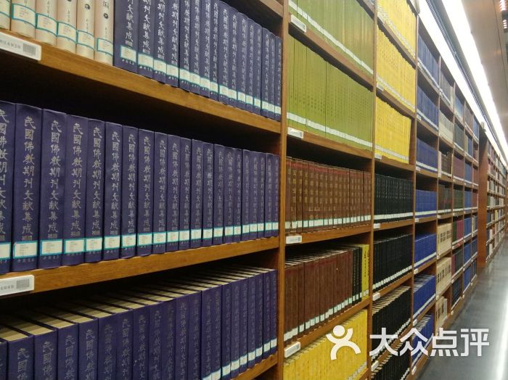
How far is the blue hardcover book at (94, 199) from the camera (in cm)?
81.1
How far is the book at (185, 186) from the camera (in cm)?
101.3
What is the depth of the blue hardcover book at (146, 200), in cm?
91.1
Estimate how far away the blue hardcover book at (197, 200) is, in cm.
104.7
